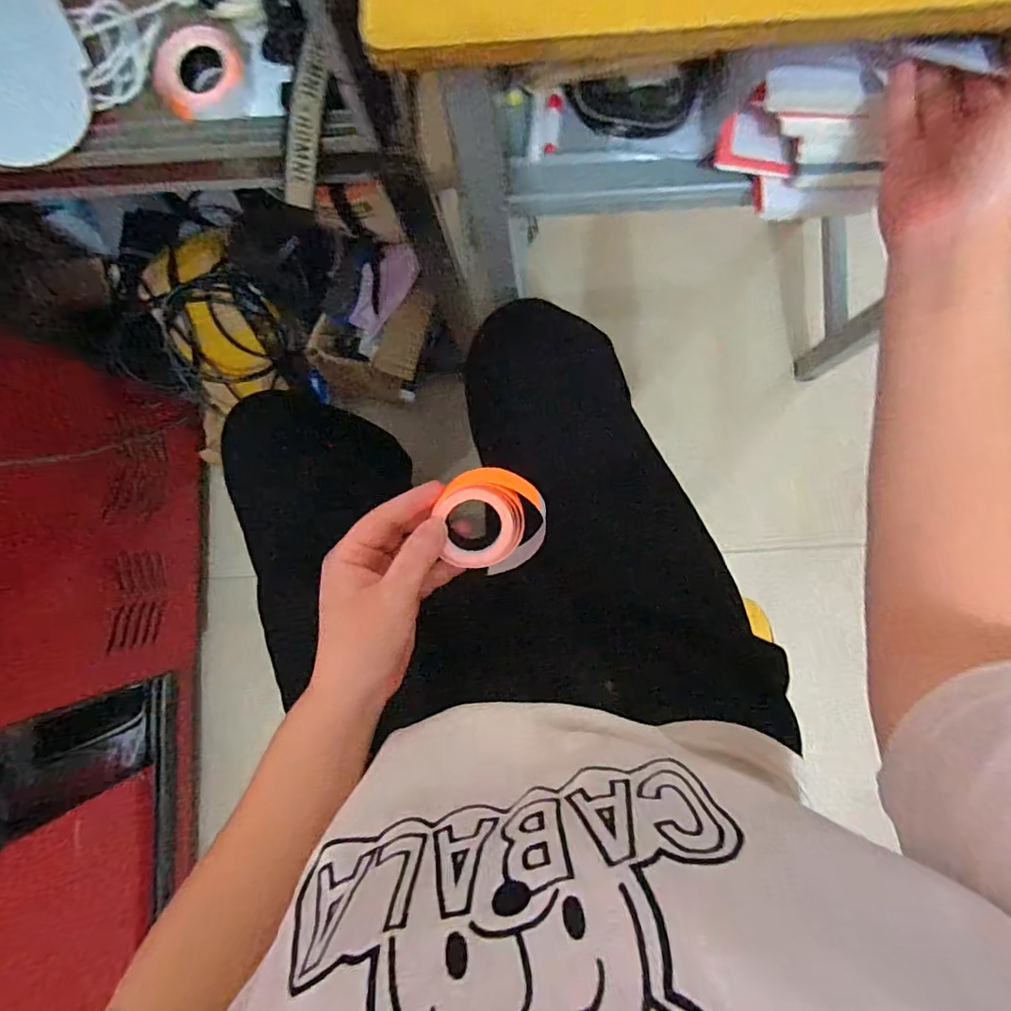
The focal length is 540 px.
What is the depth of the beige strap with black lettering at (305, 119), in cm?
39.2
